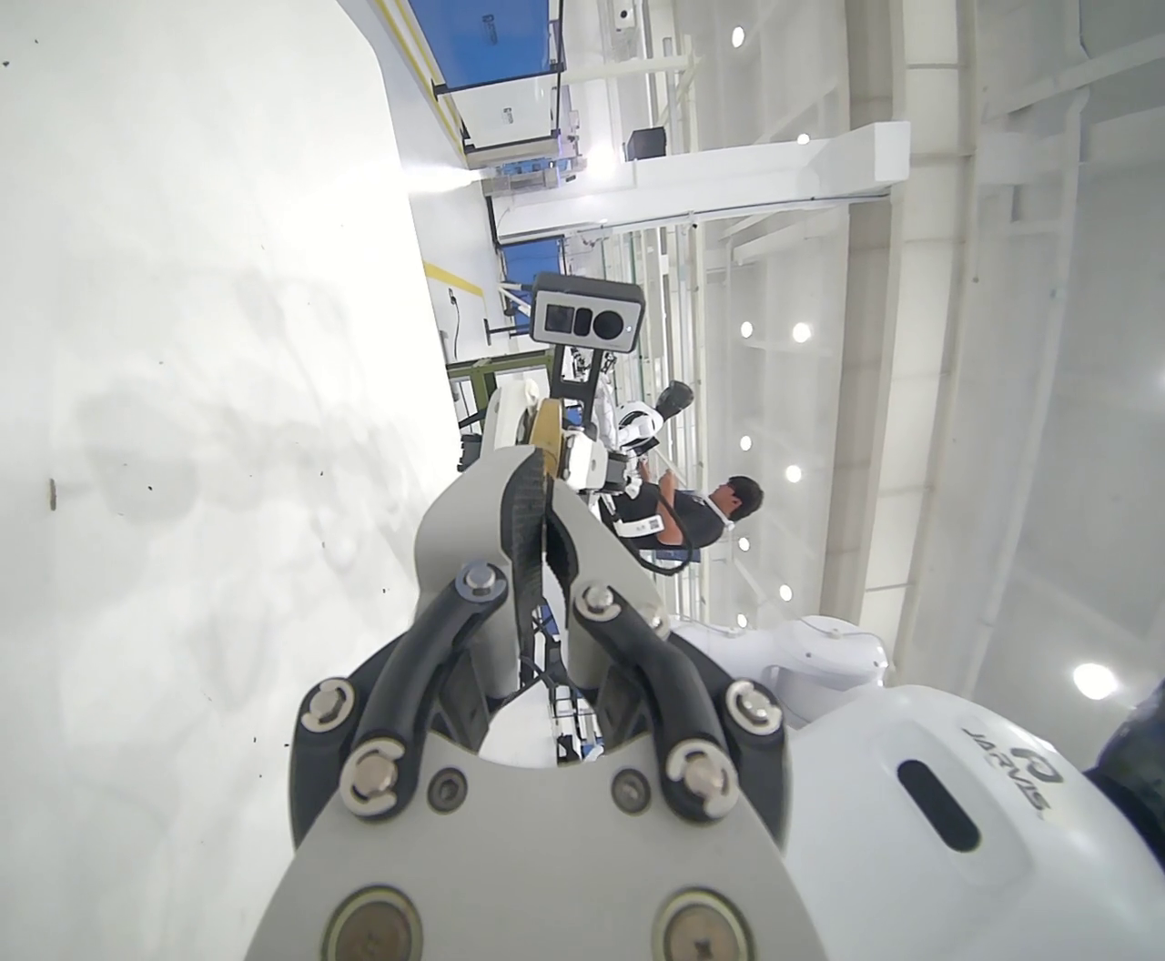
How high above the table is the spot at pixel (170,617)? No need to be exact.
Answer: Measured up from the table, the spot at pixel (170,617) is at 0 centimeters.
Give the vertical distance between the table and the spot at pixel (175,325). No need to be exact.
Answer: Relative to the table, the height of the spot at pixel (175,325) is 0 centimeters.
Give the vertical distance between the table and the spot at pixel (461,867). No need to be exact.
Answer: Relative to the table, the height of the spot at pixel (461,867) is 16 centimeters.
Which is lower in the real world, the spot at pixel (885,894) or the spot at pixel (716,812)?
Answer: The one that's lower is the spot at pixel (716,812).
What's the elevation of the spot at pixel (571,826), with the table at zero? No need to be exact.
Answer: Relative to the table, the height of the spot at pixel (571,826) is 17 centimeters.
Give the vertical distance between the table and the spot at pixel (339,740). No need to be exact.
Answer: Relative to the table, the height of the spot at pixel (339,740) is 14 centimeters.
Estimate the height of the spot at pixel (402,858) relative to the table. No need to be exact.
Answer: Measured up from the table, the spot at pixel (402,858) is at 15 centimeters.
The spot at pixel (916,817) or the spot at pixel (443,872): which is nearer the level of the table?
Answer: Of the spot at pixel (916,817) and the spot at pixel (443,872), the spot at pixel (443,872) is lower.
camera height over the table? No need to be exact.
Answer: The camera is 18 centimeters above the table.
